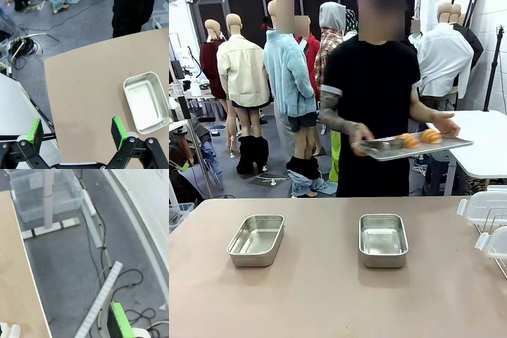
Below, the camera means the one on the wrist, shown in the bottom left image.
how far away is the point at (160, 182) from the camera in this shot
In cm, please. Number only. 123.9
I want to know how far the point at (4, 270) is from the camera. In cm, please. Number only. 42.5
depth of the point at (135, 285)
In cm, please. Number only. 145.1
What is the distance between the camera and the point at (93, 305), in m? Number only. 1.323
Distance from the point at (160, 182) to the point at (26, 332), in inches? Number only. 50.6
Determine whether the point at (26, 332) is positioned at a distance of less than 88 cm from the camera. yes
